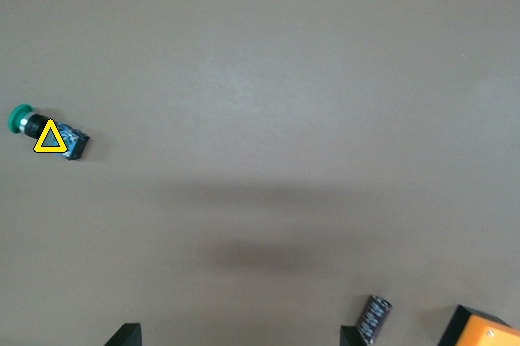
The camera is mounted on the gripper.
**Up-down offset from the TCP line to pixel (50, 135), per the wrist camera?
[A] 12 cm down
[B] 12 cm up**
[B]

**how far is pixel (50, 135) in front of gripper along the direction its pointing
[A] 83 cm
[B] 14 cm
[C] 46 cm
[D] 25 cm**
[D]

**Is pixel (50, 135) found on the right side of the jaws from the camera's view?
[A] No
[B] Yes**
[A]

